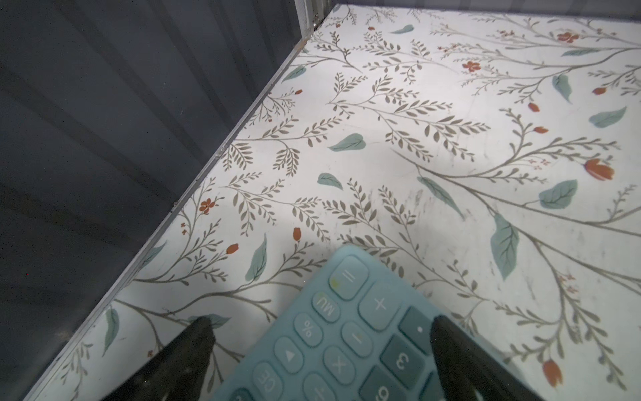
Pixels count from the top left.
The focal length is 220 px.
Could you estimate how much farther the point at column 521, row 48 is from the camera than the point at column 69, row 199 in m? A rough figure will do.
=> 0.04 m
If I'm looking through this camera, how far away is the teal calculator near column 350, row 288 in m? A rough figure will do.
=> 0.13 m
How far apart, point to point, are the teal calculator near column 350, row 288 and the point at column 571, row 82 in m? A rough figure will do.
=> 0.25 m
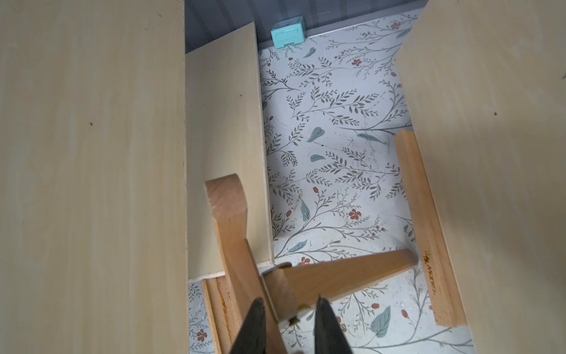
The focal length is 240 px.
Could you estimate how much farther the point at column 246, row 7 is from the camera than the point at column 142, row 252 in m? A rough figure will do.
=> 0.27 m
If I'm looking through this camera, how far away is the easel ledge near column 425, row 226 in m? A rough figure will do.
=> 0.23 m
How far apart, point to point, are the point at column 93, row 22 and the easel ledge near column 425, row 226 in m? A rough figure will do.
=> 0.34 m
